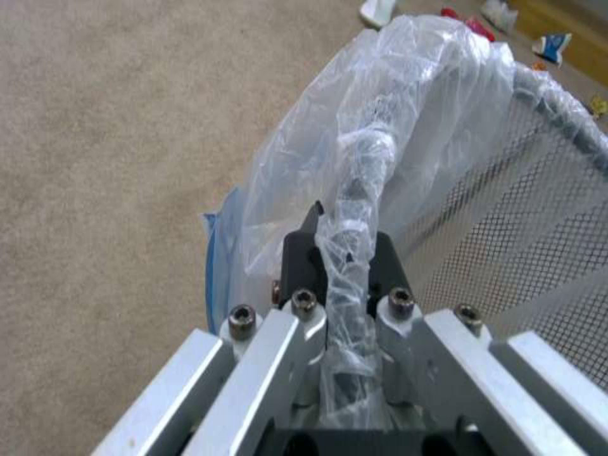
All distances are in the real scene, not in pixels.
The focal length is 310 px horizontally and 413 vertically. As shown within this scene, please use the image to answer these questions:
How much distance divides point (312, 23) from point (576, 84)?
44.00 inches

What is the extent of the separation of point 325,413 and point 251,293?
0.228 ft

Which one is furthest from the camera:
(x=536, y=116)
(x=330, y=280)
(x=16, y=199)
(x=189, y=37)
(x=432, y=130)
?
(x=189, y=37)

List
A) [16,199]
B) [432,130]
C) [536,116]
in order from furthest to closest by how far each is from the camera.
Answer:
[16,199] → [536,116] → [432,130]

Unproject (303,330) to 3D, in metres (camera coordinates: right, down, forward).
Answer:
(0.000, 0.022, 0.089)

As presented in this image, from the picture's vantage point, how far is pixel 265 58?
755mm

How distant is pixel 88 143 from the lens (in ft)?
1.70

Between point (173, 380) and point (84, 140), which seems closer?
point (173, 380)

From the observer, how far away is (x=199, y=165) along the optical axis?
21.95 inches

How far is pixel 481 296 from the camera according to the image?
0.22 m

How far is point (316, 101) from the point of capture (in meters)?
0.15

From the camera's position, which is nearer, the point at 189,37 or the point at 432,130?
the point at 432,130

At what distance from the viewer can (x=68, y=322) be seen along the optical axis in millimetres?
388

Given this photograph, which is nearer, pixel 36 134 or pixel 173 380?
pixel 173 380

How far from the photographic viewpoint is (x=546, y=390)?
0.07 meters

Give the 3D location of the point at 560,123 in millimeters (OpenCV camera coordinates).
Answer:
(148, -46, 174)

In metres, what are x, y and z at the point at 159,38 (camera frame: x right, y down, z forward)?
(-0.328, -0.325, 0.688)

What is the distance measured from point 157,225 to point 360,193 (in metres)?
0.45

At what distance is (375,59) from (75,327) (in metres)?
0.44

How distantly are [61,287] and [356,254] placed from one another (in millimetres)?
459

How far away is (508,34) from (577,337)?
1436mm

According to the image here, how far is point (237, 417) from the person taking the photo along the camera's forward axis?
0.06 m

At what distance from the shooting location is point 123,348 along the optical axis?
392mm
